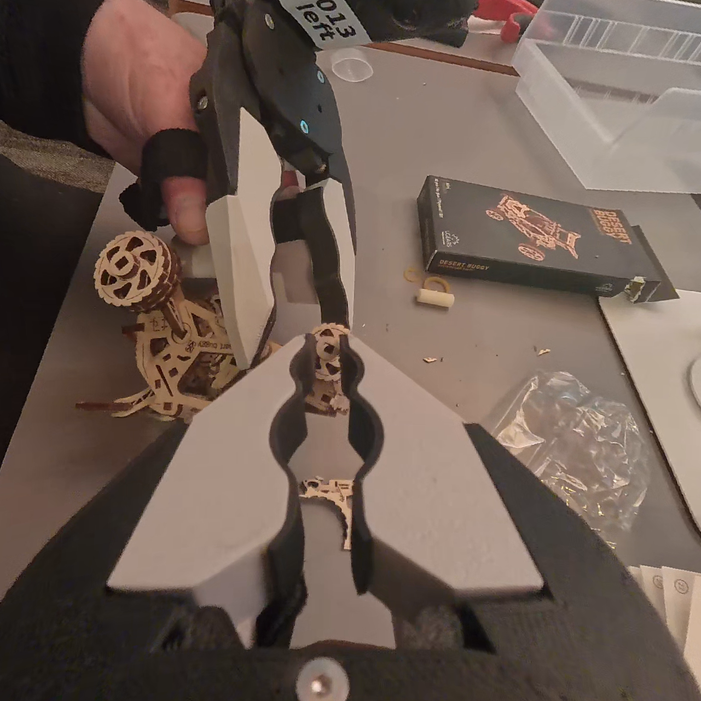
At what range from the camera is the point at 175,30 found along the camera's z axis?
205 millimetres

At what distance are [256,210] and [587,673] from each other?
0.553 ft

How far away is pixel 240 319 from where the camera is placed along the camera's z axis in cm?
16.8

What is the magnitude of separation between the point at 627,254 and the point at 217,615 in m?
0.41

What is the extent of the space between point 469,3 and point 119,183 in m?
0.27

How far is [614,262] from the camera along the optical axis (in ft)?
1.20

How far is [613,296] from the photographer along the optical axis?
37.2cm

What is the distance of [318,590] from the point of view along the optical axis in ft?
0.67

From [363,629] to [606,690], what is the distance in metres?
0.17

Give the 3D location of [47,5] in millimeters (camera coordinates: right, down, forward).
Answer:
(-132, -148, 195)

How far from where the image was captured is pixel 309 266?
0.24 m

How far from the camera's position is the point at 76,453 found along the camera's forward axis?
0.705 ft

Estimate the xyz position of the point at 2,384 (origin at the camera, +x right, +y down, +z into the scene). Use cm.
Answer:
(-19.0, 1.9, 22.8)

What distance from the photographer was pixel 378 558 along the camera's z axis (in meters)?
0.07

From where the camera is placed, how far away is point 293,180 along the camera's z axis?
0.24 metres

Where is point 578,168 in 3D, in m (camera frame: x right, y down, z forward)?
(0.231, -0.183, 0.481)
